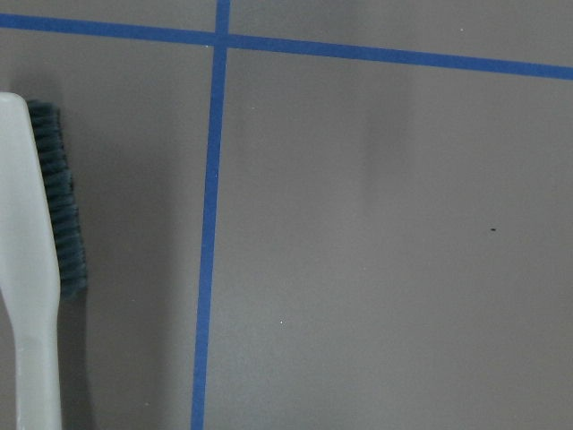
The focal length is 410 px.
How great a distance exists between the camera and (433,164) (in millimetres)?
333

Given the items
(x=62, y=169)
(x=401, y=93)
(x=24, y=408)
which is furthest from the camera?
(x=401, y=93)

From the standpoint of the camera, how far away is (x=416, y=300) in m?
0.341

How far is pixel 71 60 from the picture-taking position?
0.307 meters

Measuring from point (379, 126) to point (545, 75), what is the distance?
14.3 centimetres

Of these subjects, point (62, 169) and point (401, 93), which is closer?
point (62, 169)

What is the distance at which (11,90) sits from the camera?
30.6 cm

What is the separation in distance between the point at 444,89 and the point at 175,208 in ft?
0.760

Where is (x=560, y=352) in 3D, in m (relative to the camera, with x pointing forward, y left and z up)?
(0.353, -0.234, -0.119)

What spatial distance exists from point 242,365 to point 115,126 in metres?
0.211

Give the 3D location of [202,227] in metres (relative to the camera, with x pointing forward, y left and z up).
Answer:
(0.323, 0.066, -0.011)

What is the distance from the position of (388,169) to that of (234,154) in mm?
123

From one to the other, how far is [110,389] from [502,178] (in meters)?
0.358

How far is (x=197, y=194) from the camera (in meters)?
0.321

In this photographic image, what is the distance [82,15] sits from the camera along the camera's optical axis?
1.001ft

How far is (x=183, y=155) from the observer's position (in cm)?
31.8

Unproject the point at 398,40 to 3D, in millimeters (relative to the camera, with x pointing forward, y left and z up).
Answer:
(323, -87, 135)

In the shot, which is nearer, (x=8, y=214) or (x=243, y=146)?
(x=8, y=214)

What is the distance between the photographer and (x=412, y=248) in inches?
13.27

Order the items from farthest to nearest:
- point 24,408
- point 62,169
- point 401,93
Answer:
point 401,93 → point 62,169 → point 24,408

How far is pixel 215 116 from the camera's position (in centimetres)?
31.8

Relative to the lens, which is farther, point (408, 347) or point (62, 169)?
point (408, 347)

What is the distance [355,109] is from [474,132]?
98 millimetres
